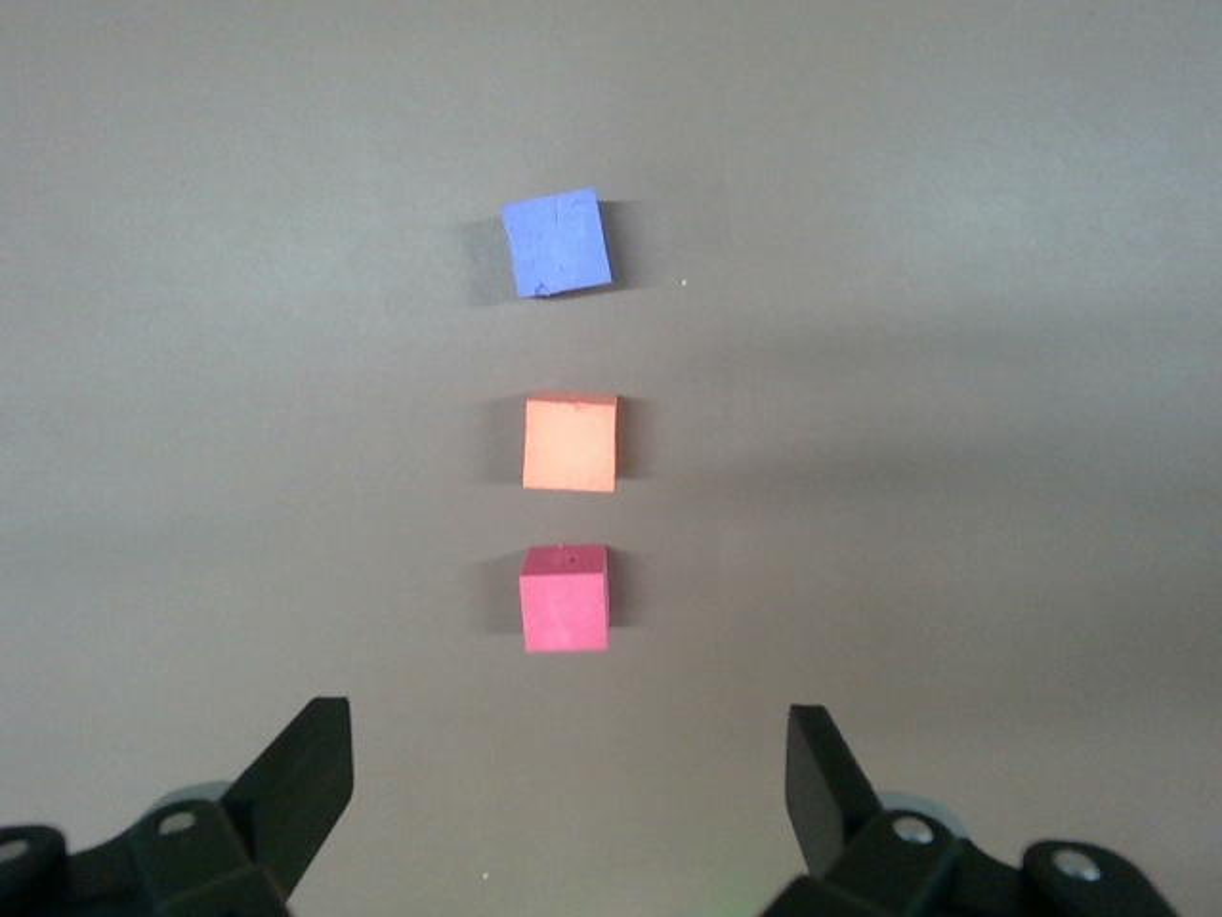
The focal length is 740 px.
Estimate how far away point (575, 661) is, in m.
0.60
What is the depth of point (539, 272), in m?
0.47
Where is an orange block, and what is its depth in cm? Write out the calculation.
Pixel: (569, 428)
Edge pixels: (568, 490), (572, 395)
Apparent span = sqrt((572 - 568)^2 + (490 - 395)^2) = 95 px
Actual span ≈ 6.5 cm
Distance = focal length * actual span / apparent span = 740 * 6.5 / 95 = 50.6 cm
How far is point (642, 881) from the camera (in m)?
0.65
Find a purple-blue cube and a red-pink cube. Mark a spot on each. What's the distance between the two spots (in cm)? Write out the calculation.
Purple-blue cube: pixel (558, 249), depth ≈ 47.0 cm
Red-pink cube: pixel (566, 610), depth ≈ 53.1 cm
Offset across the image ≈ 24.1 cm
Depth offset = 53.1 - 47.0 = 6.1 cm
Total distance = sqrt(offset across the image^2 + depth offset^2) = sqrt(24.1^2 + 6.1^2) = 24.9 cm
